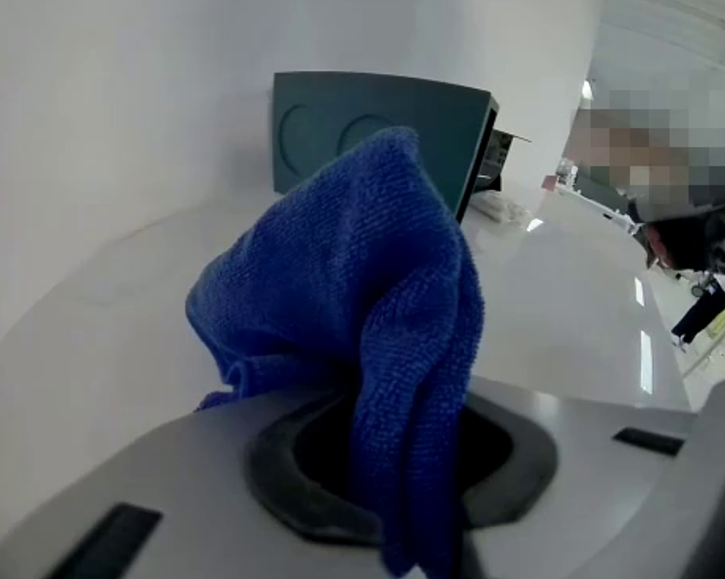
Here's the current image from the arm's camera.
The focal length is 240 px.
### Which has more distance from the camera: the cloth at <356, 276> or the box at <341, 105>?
The box.

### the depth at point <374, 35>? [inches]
9.5 in.

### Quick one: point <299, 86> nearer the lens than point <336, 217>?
No.

